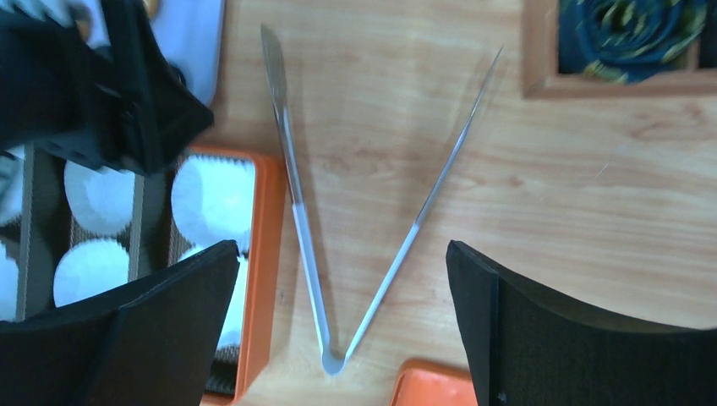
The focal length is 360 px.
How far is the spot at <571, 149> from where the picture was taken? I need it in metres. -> I'd estimate 0.289 m.
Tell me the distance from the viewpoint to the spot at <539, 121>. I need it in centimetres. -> About 29.2 cm from the camera.
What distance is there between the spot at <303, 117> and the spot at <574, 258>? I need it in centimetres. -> Roughly 25.4 cm.
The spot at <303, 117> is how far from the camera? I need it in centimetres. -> Around 31.7 cm.
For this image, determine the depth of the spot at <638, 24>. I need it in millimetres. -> About 243 mm.
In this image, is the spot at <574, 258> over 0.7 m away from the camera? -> No.
